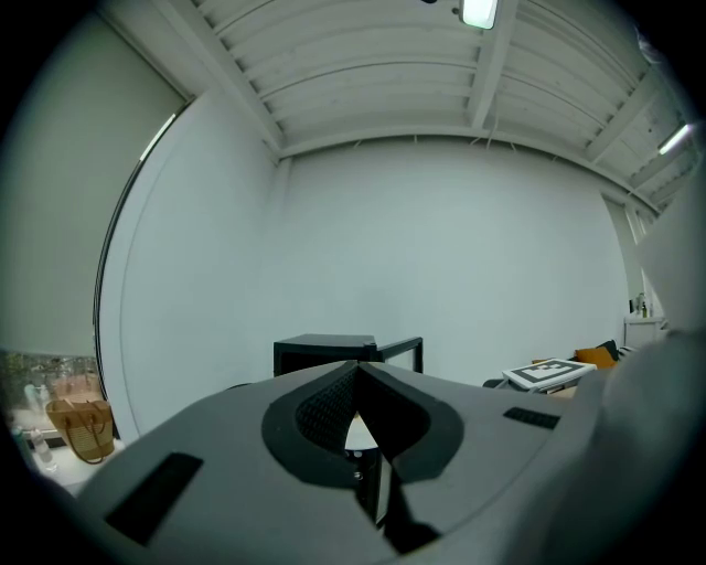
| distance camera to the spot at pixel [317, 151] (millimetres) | 1459 |
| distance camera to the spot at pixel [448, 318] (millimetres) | 1001 |
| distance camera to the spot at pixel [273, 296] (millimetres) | 1219 |
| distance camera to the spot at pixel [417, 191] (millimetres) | 1187 |
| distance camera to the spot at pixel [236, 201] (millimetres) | 1011 |
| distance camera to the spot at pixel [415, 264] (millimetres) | 1097 |
